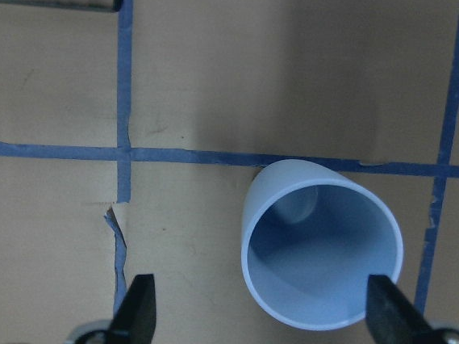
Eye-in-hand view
Determine the axial distance between the fingertips and the cup at <318, 232>. Report lengths in centimeters. Roughly is fine. Spell it out. -> ten centimetres
Left or right of the gripper: the cup at <318, 232>? -> right
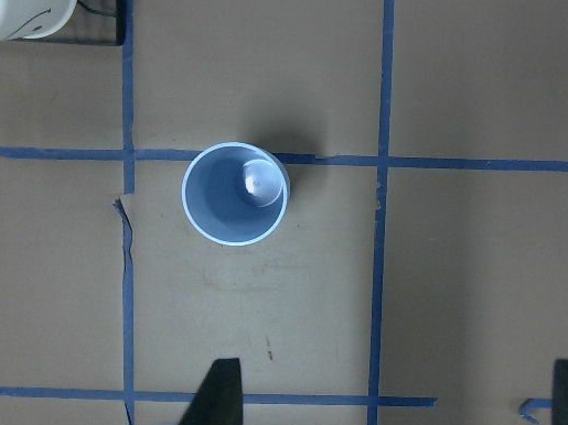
Determine the axial distance between the fingertips and the cup at <236, 183>. Report lengths in centimeters. Roughly is fine. Spell it out. -> thirty-three centimetres
Left or right of the gripper: the cup at <236, 183>? -> left
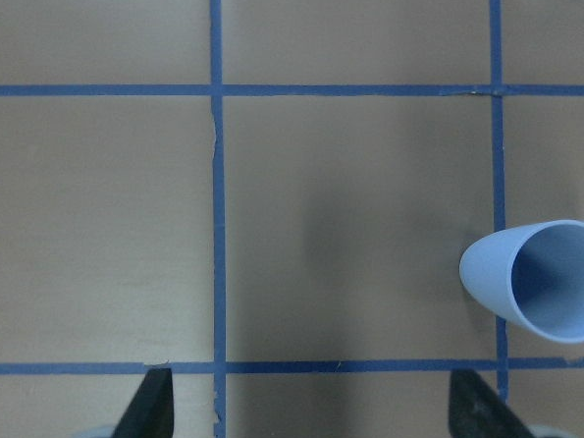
Determine the axial distance between the fingertips and the cup at <521, 271>. Report lengths in centimeters. Roughly is fine. Spell it out. -> twenty-three centimetres
Left or right of the gripper: the cup at <521, 271>? -> right
